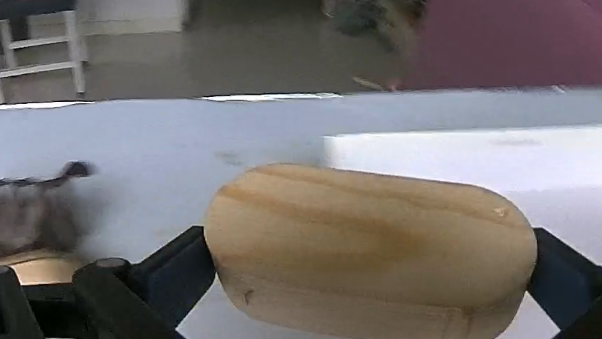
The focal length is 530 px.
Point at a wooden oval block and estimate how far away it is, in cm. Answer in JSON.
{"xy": [423, 263], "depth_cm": 11.9}
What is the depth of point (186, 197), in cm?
34.3
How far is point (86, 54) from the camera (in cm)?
226.2
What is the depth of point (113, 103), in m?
0.441
